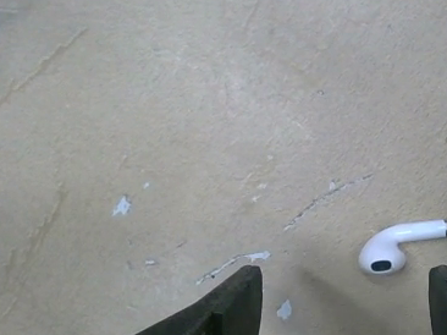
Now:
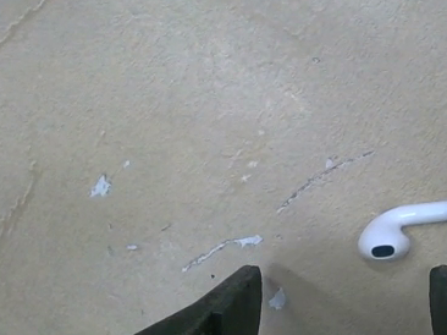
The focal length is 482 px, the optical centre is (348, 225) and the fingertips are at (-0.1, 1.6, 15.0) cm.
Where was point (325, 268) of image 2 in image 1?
[328, 281]
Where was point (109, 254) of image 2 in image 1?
[128, 269]
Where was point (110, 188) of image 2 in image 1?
[130, 208]
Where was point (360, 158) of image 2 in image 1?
[360, 181]
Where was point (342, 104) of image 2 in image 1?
[344, 132]
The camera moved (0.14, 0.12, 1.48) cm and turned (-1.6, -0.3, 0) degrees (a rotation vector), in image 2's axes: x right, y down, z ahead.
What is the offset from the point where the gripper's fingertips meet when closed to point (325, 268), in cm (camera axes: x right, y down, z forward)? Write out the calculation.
Match in image 1: (328, 281)
Lens distortion: small
With the camera's turn undone = (328, 281) rotated by (1.6, 0.3, 0) degrees = (331, 267)
Shift in x = 331 − 325 = 6 px, too small to triangulate
Estimated depth ≈ 15.8 cm
Right of the camera = (x − centre x) × depth ÷ focal length = (325 − 348) × 15.8 ÷ 482 = -0.8 cm
Down from the camera = (y − centre y) × depth ÷ focal length = (268 − 225) × 15.8 ÷ 482 = 1.4 cm
Offset = (right, down, depth) − fingertips = (-0.8, 1.4, 15.8) − (-0.1, 1.6, 15.0) = (-0.7, -0.2, 0.8) cm
Would the fingertips close on that exact spot? maybe
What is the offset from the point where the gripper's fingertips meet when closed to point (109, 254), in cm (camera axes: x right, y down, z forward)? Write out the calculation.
Match in image 1: (128, 269)
Lens distortion: small
With the camera's turn undone = (128, 269) rotated by (1.6, 0.3, 0) degrees = (132, 255)
Shift in x = 132 − 109 = 23 px
Pixels from centre = 132 − 348 = -216 px
Depth = (focal length × move right − pixels from centre × move ahead) ÷ shift = (482 × 0.14 − (-216) × 1.48) ÷ 23 = (67.48 − (-319.68)) ÷ 23 = 387.16 ÷ 23 = 16.8 cm
Right of the camera = (x − centre x) × depth ÷ focal length = (109 − 348) × 16.8 ÷ 482 = -8.3 cm
Down from the camera = (y − centre y) × depth ÷ focal length = (254 − 225) × 16.8 ÷ 482 = 1.0 cm
Offset = (right, down, depth) − fingertips = (-8.3, 1.0, 16.8) − (-0.1, 1.6, 15.0) = (-8.2, -0.6, 1.8) cm
Would the fingertips close on that exact spot? no
